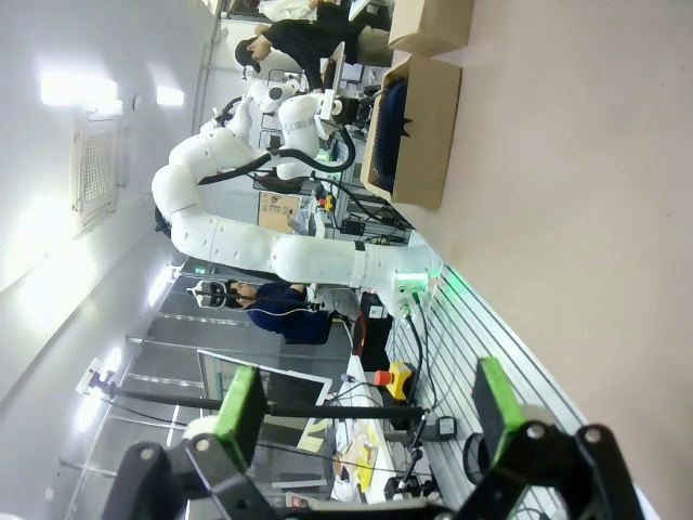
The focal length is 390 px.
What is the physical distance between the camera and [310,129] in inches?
40.11

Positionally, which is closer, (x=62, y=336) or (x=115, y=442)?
(x=62, y=336)

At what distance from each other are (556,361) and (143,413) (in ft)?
11.65

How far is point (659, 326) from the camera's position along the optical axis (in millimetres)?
214

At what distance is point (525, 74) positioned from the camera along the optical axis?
39.4 centimetres

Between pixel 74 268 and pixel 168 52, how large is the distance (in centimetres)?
238.1

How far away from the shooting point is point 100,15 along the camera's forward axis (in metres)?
1.91

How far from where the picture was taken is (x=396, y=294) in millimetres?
937

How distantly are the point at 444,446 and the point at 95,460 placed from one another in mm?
3115

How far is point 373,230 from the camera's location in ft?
8.76

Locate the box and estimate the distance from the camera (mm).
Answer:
[422, 163], 593 mm

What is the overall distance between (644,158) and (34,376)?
9.601 ft

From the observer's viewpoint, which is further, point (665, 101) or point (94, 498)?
point (94, 498)

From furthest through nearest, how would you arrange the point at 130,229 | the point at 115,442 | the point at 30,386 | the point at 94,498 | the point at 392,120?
the point at 130,229, the point at 115,442, the point at 94,498, the point at 30,386, the point at 392,120

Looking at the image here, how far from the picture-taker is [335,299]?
2.91 m

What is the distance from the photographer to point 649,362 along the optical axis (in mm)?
219

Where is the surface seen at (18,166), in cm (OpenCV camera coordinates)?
(-175.7, -54.3, 150.8)

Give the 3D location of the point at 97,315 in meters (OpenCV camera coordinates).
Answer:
(-2.071, 0.402, 2.776)
